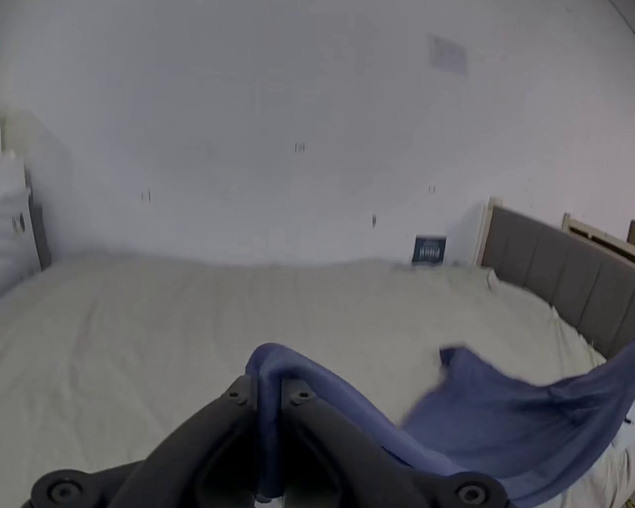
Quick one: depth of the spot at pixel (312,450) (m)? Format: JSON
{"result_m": 0.067}
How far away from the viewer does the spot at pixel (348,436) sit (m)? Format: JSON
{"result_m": 0.069}
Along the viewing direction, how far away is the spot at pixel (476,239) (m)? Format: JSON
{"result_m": 1.334}
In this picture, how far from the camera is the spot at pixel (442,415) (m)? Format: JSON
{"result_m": 0.470}
